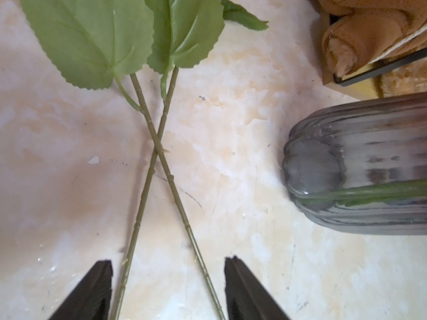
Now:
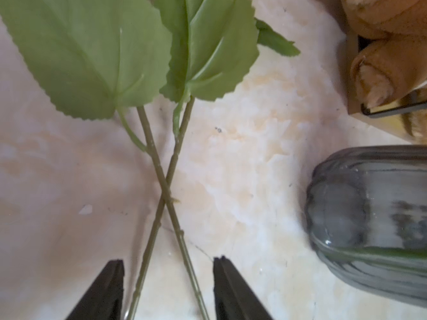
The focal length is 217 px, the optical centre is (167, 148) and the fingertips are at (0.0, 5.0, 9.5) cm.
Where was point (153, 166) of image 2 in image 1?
[147, 126]
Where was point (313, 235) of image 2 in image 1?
[290, 187]
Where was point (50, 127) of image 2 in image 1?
[62, 95]
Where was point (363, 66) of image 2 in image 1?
[331, 39]
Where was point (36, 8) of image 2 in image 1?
out of view
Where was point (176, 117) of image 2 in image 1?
[163, 84]
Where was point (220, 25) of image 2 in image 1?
[194, 6]
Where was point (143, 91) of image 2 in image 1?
[134, 61]
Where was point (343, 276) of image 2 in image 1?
[320, 222]
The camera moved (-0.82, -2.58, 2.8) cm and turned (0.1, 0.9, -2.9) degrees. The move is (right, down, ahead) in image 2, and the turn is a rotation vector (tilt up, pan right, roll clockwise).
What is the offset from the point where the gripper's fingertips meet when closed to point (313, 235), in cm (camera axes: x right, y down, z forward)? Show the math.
Same point in image 1: (290, 187)
Lens distortion: small
Corrected for the turn = (290, 187) rotated by (-0.1, -0.9, 2.9) degrees = (283, 193)
Parallax in y = 193 - 235 = -42 px
Pixels from centre = 193 - 148 = 45 px
Depth = (focal length * move down - pixels from centre * move ahead) / parallax = (217 * (-2.58) - 45 * 2.8) / (-42) = (-559.86 - 126) / (-42) = -685.86 / (-42) = 16.3 cm
Right of the camera: about 10.9 cm
Down from the camera: about 6.2 cm
Offset = (right, down, depth) - fingertips = (10.9, 6.2, 16.3) - (0.0, 5.0, 9.5) = (10.9, 1.2, 6.8) cm
Between the fingers? no
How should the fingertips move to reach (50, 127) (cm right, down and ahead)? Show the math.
Same point in image 1: (62, 95)
Lens distortion: small
Corrected for the turn = (62, 95) rotated by (-0.1, -0.9, 2.9) degrees = (61, 90)
Parallax in y = 90 - 127 = -37 px
Pixels from centre = 90 - 148 = -58 px
Depth = (focal length * move down - pixels from centre * move ahead) / parallax = (217 * (-2.58) - (-58) * 2.8) / (-37) = (-559.86 - (-162.4)) / (-37) = -397.46 / (-37) = 10.7 cm
Right of the camera = (x - centre x) * depth / focal length = (50 - 167) * 10.7 / 217 = -5.8 cm
Down from the camera = (y - centre y) * depth / focal length = (127 - 148) * 10.7 / 217 = -1.0 cm
Offset = (right, down, depth) - fingertips = (-5.8, -1.0, 10.7) - (0.0, 5.0, 9.5) = (-5.8, -6.0, 1.2) cm
Between the fingers? no
